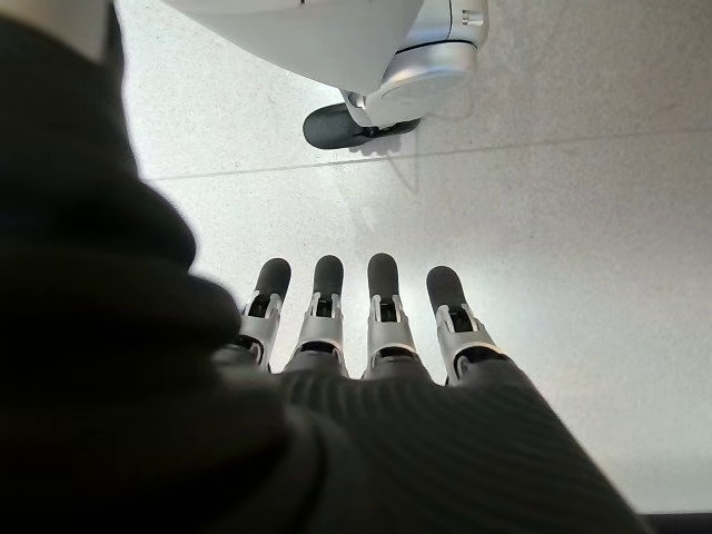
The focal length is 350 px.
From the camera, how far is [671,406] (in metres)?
0.499

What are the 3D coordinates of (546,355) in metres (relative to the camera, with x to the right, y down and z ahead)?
(0.302, 0.155, 0.503)

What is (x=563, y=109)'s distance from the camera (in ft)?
1.386

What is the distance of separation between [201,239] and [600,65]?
1.788 feet

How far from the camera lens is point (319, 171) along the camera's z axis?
0.481 m

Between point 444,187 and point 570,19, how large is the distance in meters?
0.218

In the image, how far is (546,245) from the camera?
0.464 m

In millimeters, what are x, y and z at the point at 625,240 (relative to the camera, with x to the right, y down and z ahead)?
(370, -6, 453)

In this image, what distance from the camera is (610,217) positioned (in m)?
0.448

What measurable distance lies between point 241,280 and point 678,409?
0.643 meters

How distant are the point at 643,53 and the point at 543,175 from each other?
0.159m

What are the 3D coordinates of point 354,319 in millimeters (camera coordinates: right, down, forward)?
(34, 112, 524)

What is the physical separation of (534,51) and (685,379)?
0.480m

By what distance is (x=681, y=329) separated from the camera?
47.1cm

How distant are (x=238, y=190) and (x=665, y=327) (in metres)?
0.601

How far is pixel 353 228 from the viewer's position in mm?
494

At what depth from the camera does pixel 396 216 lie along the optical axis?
0.482m

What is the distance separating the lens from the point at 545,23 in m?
0.403
